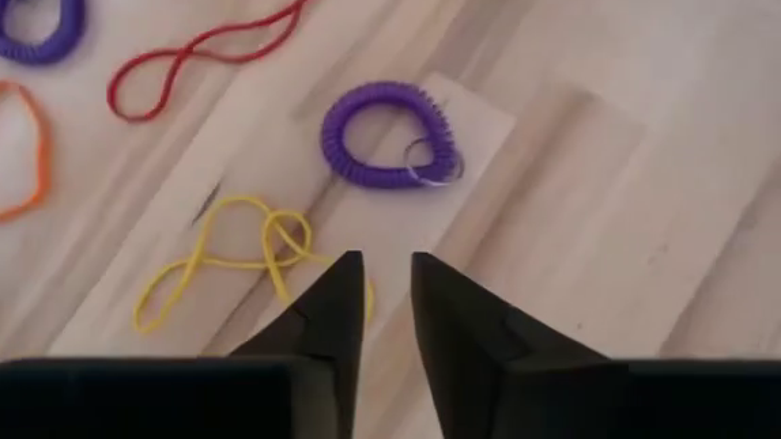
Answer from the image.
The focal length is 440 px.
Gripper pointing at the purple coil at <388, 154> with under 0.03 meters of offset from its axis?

Yes.

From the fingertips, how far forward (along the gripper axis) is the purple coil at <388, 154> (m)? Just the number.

0.083

